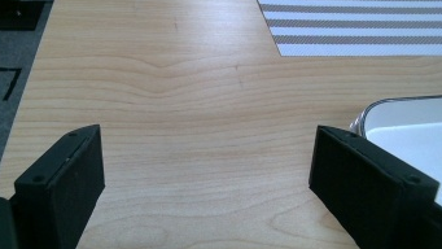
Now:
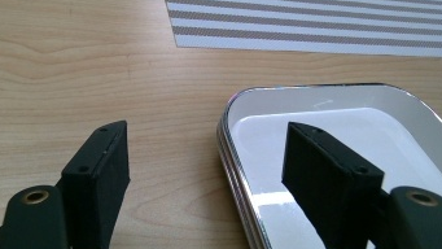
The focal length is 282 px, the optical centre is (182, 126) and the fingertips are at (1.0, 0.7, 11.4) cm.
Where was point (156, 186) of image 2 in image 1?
[288, 197]
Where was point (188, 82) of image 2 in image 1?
[299, 92]
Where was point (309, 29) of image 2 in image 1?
[418, 30]
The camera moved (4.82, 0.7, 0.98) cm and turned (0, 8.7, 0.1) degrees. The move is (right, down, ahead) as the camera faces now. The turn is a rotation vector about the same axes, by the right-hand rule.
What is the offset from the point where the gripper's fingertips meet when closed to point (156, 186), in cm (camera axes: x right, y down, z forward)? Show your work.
Same point in image 1: (288, 197)
Lens distortion: small
Corrected for the turn = (288, 197) rotated by (0, -8.7, -0.1) degrees = (242, 194)
Parallax in x = 242 - 156 = 86 px
Pixels from centre = 242 - 182 = 60 px
Depth = (focal length · move right - pixels from centre · move ahead) / parallax = (282 · 4.82 - 60 · 0.98) / 86 = (1359.24 - 58.8) / 86 = 1300.44 / 86 = 15.1 cm
Right of the camera = (x - centre x) · depth / focal length = (156 - 182) · 15.1 / 282 = -1.4 cm
Down from the camera = (y - centre y) · depth / focal length = (186 - 126) · 15.1 / 282 = 3.2 cm
Offset = (right, down, depth) - fingertips = (-1.4, 3.2, 15.1) - (1.0, 0.7, 11.4) = (-2.4, 2.5, 3.7) cm
Is that point where the fingertips would close? no
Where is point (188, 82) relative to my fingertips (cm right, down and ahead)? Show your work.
Same point in image 1: (299, 92)
Lens distortion: small
Corrected for the turn = (299, 92) rotated by (0, -8.7, -0.1) degrees = (251, 93)
Parallax in x = 251 - 188 = 63 px
Pixels from centre = 251 - 182 = 69 px
Depth = (focal length · move right - pixels from centre · move ahead) / parallax = (282 · 4.82 - 69 · 0.98) / 63 = (1359.24 - 67.62) / 63 = 1291.62 / 63 = 20.5 cm
Right of the camera = (x - centre x) · depth / focal length = (188 - 182) · 20.5 / 282 = 0.4 cm
Down from the camera = (y - centre y) · depth / focal length = (82 - 126) · 20.5 / 282 = -3.2 cm
Offset = (right, down, depth) - fingertips = (0.4, -3.2, 20.5) - (1.0, 0.7, 11.4) = (-0.6, -3.9, 9.1) cm
Is that point where the fingertips would close? no
